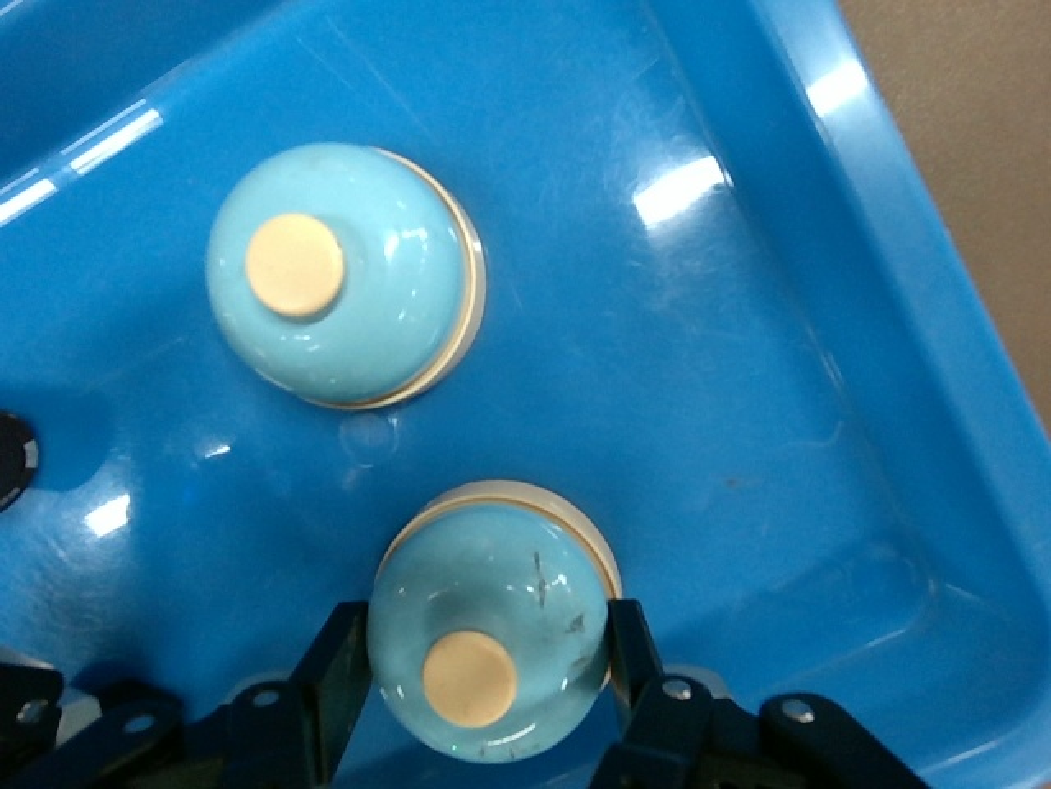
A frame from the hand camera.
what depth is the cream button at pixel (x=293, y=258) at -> Looks like 125 millimetres.
